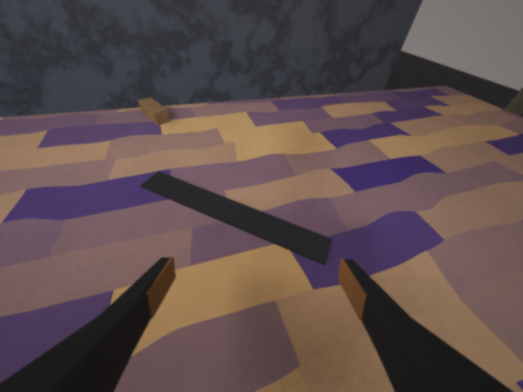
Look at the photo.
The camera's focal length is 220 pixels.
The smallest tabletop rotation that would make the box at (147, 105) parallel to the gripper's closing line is 46°.
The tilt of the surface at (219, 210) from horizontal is 0°.
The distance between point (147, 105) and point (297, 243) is 13.2 inches.
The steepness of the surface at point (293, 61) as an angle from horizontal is 90°.
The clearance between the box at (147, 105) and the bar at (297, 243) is 5.0 inches.
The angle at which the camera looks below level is 45°.
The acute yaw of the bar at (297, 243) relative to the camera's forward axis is 69°.
